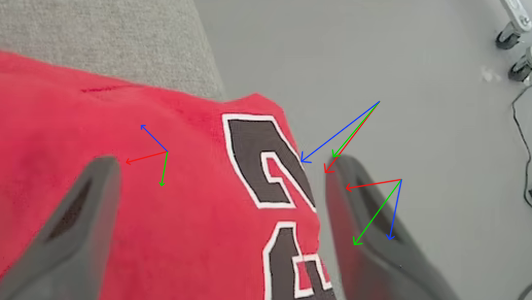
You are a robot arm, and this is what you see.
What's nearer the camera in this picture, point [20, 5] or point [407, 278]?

point [407, 278]

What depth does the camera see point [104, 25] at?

0.259 m

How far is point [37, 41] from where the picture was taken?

0.232 m

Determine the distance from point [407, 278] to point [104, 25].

0.225 m

